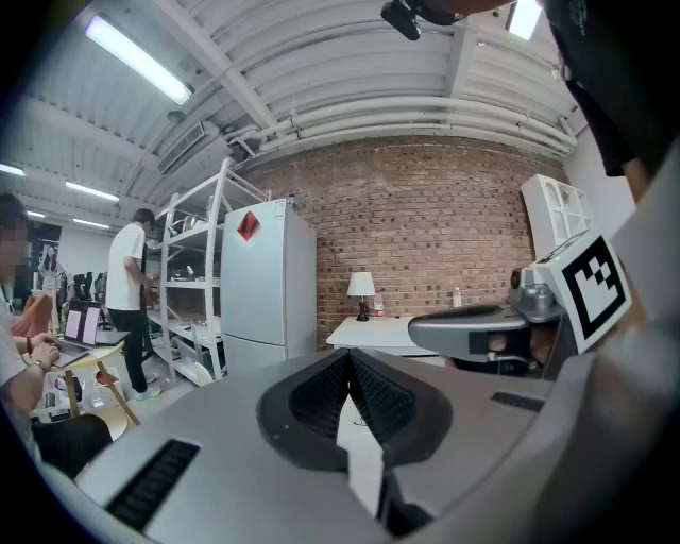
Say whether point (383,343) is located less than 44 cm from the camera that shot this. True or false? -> False.
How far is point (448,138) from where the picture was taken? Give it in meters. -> Approximately 1.241 m.
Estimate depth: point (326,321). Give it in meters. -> Approximately 1.385 m.
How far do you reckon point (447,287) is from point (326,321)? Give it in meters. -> Approximately 1.079 m.
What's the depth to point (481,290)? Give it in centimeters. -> Approximately 112.0 cm.
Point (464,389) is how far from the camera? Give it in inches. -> Approximately 1.7 in.
